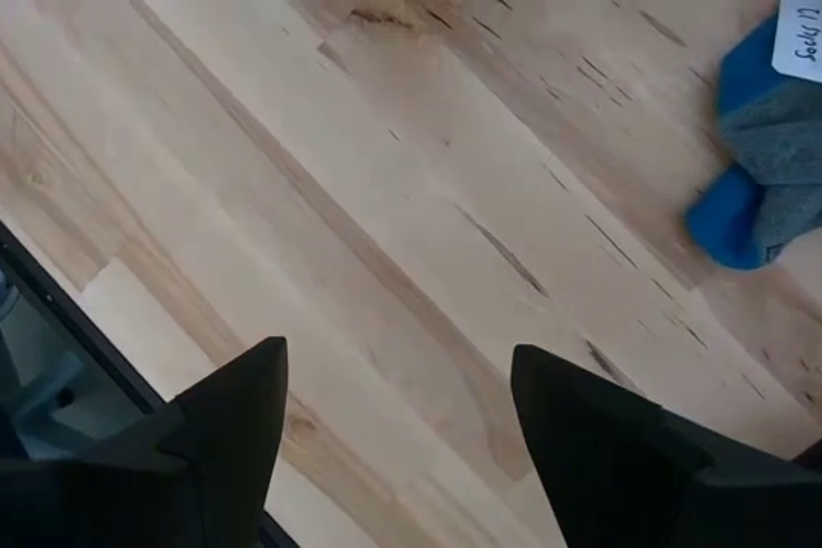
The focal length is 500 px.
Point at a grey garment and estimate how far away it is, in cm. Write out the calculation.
Position in the image: (783, 130)
Edges: (773, 88), (818, 227)
Apparent size = sqrt((818 - 773)**2 + (227 - 88)**2) = 146 px
True size ~ 5.9 cm
Depth = focal length * true size / apparent size = 500 * 5.9 / 146 = 20.2 cm
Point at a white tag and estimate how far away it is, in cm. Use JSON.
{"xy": [806, 60], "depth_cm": 18.7}
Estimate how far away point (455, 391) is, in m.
0.241
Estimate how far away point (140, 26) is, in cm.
25.1
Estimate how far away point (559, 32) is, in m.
0.223
